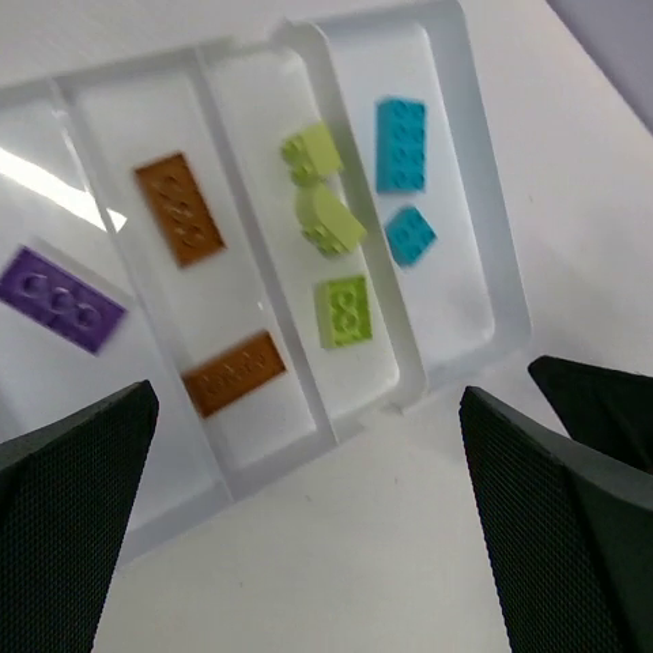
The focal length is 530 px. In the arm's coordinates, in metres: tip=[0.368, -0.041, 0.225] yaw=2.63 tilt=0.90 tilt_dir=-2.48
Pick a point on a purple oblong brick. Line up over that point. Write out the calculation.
Purple oblong brick: pixel (56, 301)
Spot straight below the gripper: (174, 334)
Gap right in the picture ≈ -0.066 m
Gap up in the picture ≈ 0.021 m
Picture right, in the arm's axes = (cos(yaw), sin(yaw)) = (cos(2.63), sin(2.63)) = (-0.872, 0.490)
Picture up, in the arm's axes = (-sin(yaw), cos(yaw)) = (-0.490, -0.872)
Move = gap right × picture right + gap up × picture up = -0.066 × (-0.872, 0.490) + 0.021 × (-0.490, -0.872) = (0.047, -0.051) m
Goal = tip + move = (0.368, -0.041) + (0.047, -0.051) = (0.415, -0.092) m
Distance to move = √(0.047² + (-0.051)²) = 0.069 m
Already lined up (within 0.02 m)? 0.069 ≥ 0.02, so no
